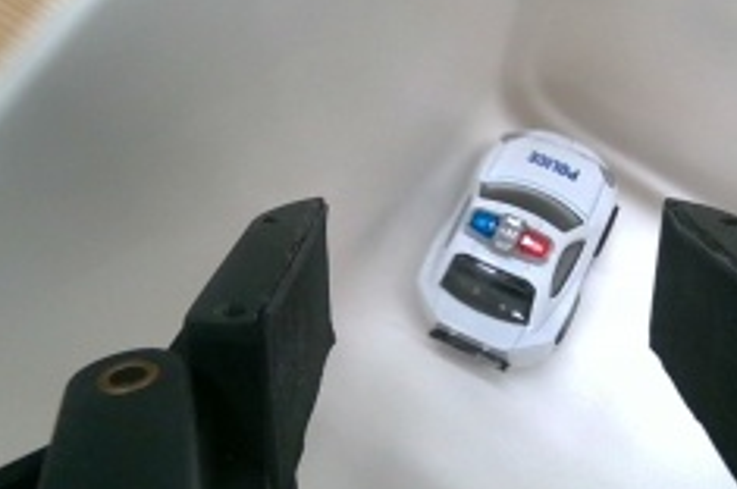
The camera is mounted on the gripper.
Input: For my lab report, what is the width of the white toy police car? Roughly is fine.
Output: 4 cm.
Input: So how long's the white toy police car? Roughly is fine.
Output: 6 cm.
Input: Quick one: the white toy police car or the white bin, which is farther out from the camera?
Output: The white toy police car.
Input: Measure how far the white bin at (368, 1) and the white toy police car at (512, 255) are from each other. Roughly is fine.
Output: 8 cm.
